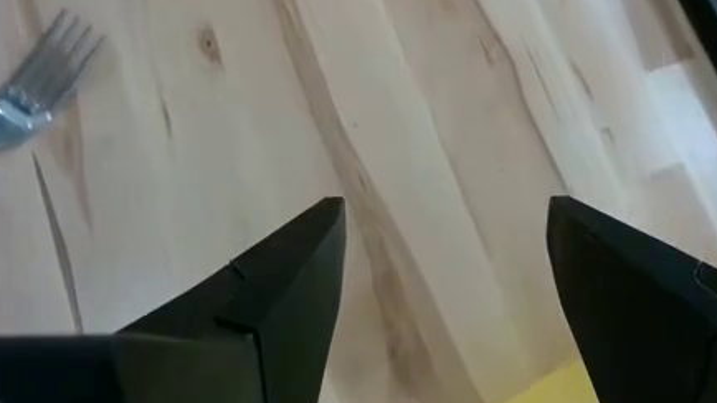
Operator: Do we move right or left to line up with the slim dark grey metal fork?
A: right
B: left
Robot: B
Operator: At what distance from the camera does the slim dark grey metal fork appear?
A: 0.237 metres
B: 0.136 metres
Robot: A
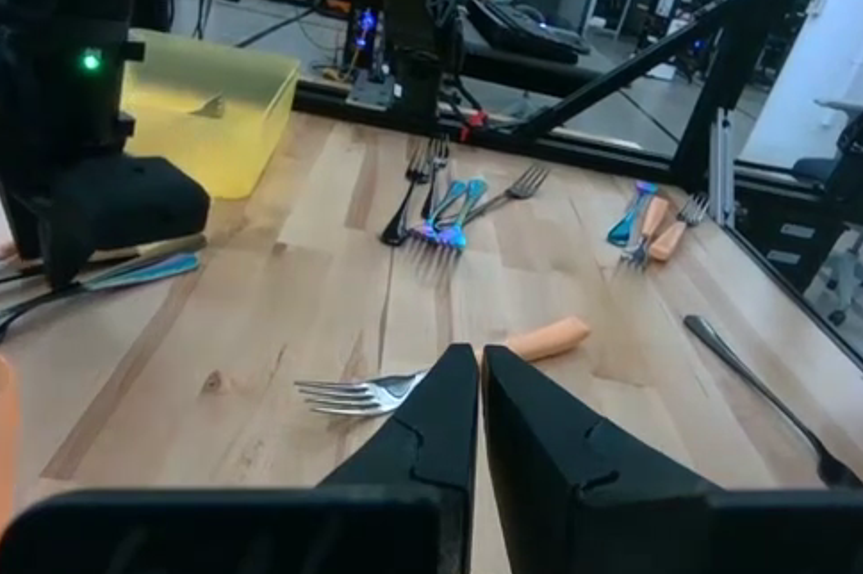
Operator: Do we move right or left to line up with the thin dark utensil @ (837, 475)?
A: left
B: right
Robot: B
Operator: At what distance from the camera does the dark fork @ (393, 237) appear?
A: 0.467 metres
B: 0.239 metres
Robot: A
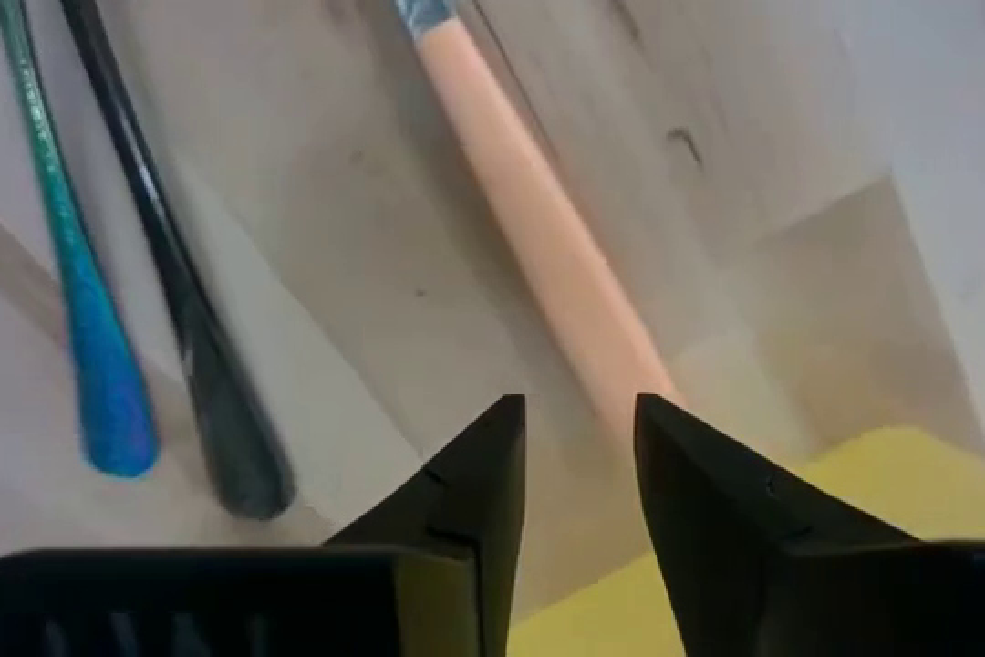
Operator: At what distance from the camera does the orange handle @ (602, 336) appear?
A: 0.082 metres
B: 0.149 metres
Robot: B
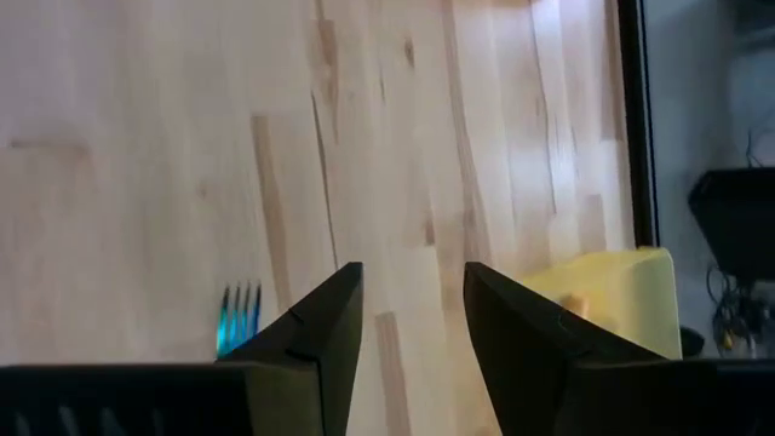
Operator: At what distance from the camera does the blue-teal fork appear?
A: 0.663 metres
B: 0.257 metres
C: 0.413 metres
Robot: B
